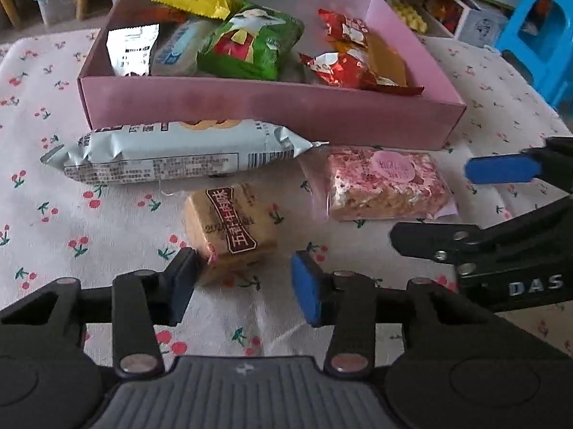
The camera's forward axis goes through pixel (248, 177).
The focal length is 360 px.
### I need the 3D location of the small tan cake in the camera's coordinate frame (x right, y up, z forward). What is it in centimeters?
-0.6, -2.2, 15.2

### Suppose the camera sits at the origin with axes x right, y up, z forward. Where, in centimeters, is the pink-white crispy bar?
7.6, -0.5, 17.7

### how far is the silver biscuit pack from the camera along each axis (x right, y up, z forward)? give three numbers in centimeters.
-3.3, 1.1, 17.0

